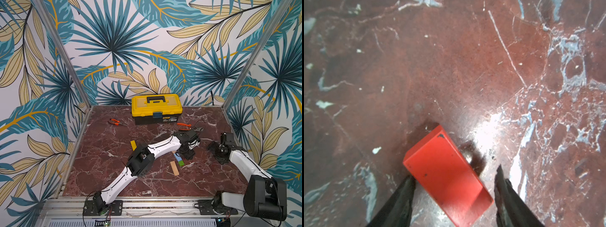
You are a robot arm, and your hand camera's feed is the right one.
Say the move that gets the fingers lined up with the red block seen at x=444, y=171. Left: 0.6 cm, then up: 1.2 cm
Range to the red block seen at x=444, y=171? 8.8 cm
